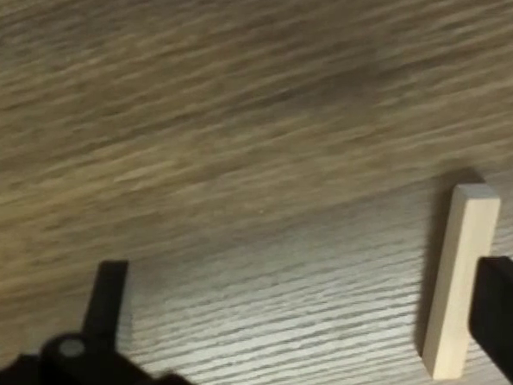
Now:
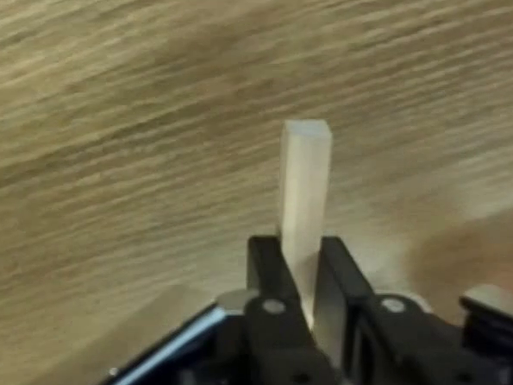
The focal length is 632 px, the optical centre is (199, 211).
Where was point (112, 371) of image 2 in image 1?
on the gripper
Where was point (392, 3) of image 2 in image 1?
out of view
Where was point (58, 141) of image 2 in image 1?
[305, 204]
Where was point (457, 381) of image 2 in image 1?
on the gripper
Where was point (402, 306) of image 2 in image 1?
on the gripper
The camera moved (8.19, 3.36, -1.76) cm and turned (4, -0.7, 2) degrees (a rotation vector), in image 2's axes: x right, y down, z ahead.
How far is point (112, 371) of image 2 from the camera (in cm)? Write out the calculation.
In image 1: it moves with the camera, so can't triangulate
Estimated depth: about 10.5 cm
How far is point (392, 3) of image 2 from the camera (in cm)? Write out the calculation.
In image 1: out of view, so can't triangulate
Estimated depth: about 19.6 cm
